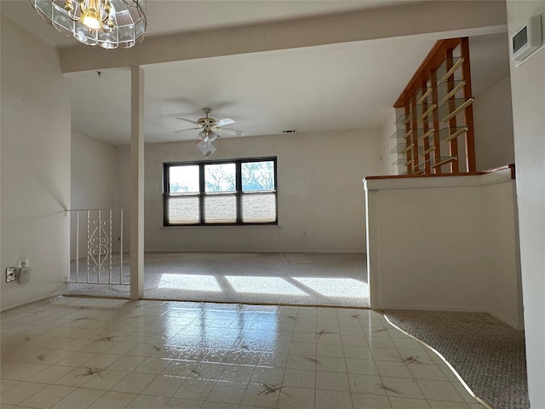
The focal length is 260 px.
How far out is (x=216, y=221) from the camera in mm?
5977

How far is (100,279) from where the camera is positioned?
10.8 ft

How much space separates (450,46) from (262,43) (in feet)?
6.34

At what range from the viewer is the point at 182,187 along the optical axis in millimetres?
6172

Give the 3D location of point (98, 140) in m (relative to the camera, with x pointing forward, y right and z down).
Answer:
(5.80, -3.89, -1.44)

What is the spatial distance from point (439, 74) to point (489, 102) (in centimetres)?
164

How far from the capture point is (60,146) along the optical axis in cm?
281

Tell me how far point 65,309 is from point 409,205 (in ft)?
10.2

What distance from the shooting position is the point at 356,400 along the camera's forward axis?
1.12 meters

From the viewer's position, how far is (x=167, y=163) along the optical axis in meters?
6.22

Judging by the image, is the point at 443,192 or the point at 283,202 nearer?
the point at 443,192

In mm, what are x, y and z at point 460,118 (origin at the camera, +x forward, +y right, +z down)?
(3209, 2319, -1057)

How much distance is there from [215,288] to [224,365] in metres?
1.54

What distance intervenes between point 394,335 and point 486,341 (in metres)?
0.54

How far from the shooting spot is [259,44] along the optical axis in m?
2.51

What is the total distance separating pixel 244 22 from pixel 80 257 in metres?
5.24

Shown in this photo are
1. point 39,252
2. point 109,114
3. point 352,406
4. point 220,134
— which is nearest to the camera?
point 352,406

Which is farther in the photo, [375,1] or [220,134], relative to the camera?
[220,134]

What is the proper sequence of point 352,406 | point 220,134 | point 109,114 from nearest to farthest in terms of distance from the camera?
point 352,406 → point 109,114 → point 220,134

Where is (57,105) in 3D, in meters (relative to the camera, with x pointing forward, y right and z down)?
(2.78, -2.30, -1.06)

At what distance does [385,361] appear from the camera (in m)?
1.41

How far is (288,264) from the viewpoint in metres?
4.26

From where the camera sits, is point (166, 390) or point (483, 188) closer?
point (166, 390)
